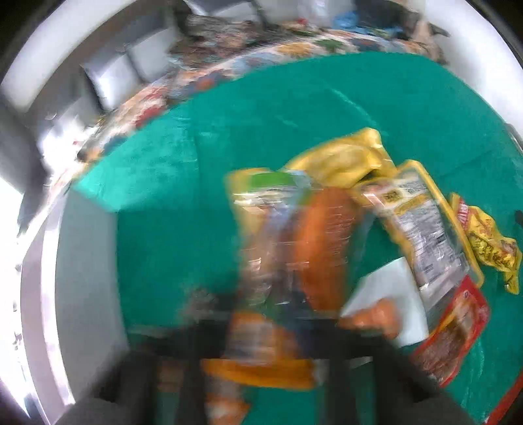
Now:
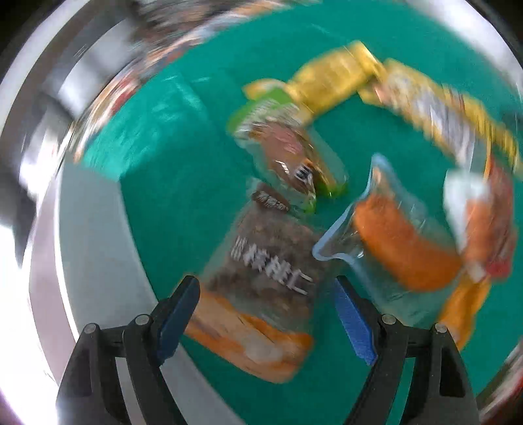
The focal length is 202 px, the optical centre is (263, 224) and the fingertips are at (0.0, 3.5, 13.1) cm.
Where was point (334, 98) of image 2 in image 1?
[324, 192]
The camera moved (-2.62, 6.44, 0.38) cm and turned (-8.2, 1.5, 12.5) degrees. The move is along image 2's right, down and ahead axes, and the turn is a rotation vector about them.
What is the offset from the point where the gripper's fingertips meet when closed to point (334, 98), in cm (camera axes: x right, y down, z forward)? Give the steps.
Same point in image 1: (324, 192)
Lens distortion: too large to triangulate
Depth ≈ 16.1 cm
Right of the camera ≈ 6.9 cm
Down from the camera ≈ -12.3 cm
From the fingertips = (right, down, depth) - fingertips = (6.9, -12.3, 16.1) - (0.0, 3.5, 13.1) = (6.9, -15.8, 3.0) cm
Would the fingertips close on that exact spot? no
